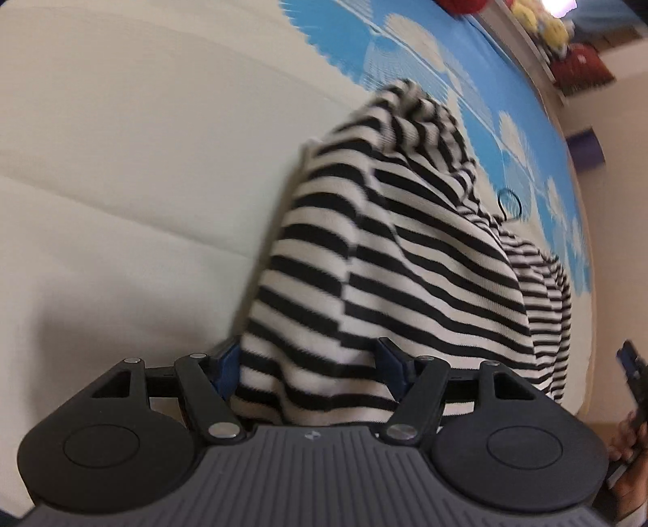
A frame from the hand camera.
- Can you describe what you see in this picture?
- A black gripper is reaching for a crumpled black-and-white striped cloth on a white and blue sheet, with a hand holding a dark device at the right edge.
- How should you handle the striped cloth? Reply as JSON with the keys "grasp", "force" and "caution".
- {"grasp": "pinch a raised fold of the fabric between the fingers", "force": "gentle but firm enough that the cloth doesn't slip", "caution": "avoid catching the sheet underneath"}
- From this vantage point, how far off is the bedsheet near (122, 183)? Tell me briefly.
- About 117 mm.
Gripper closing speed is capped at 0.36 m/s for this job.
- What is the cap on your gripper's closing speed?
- My gripper's closing speed is capped at 0.36 m/s.
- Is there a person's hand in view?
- Yes, at the right edge.
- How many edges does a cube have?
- Twelve edges
